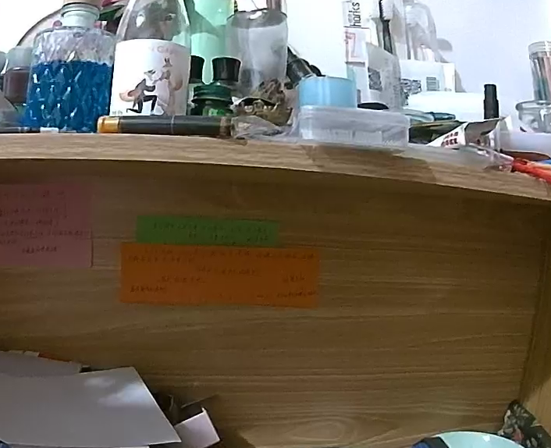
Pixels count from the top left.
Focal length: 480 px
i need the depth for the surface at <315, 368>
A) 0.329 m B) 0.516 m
B
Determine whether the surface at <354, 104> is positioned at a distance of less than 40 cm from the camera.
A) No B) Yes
B
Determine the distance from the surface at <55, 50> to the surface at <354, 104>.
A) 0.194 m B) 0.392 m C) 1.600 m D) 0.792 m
A
